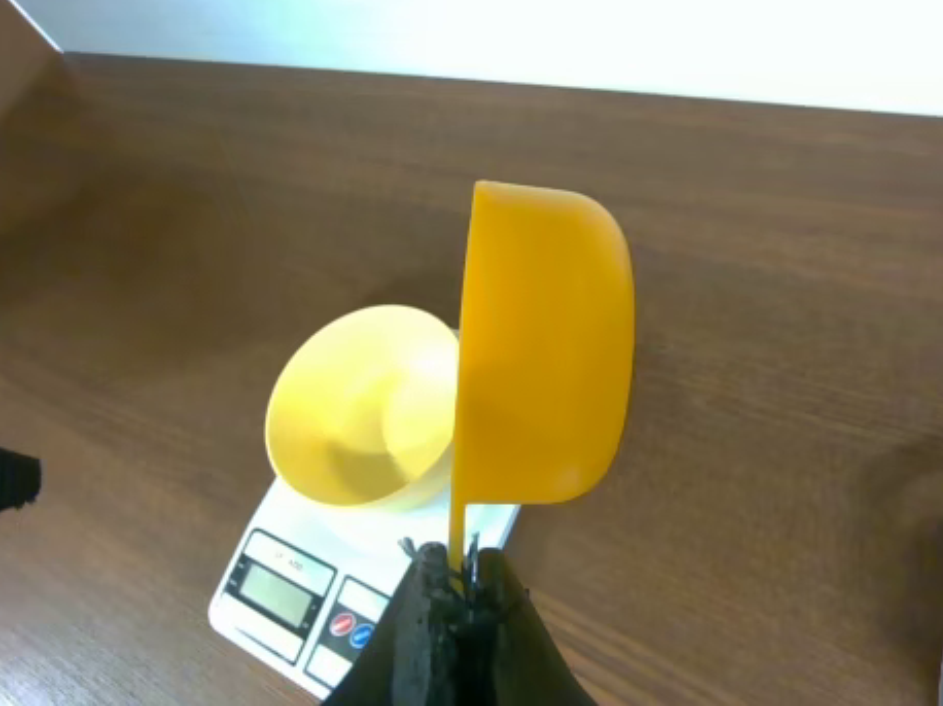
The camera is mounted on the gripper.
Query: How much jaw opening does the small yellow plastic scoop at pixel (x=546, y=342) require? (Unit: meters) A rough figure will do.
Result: 0.03
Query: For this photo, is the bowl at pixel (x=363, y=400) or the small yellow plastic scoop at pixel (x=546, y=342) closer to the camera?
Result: small yellow plastic scoop
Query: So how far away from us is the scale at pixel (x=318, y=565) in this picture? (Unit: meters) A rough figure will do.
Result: 0.39
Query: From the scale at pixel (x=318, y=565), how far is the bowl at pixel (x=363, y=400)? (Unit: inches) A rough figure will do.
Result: 4
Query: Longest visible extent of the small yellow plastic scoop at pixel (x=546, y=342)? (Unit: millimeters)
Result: 49
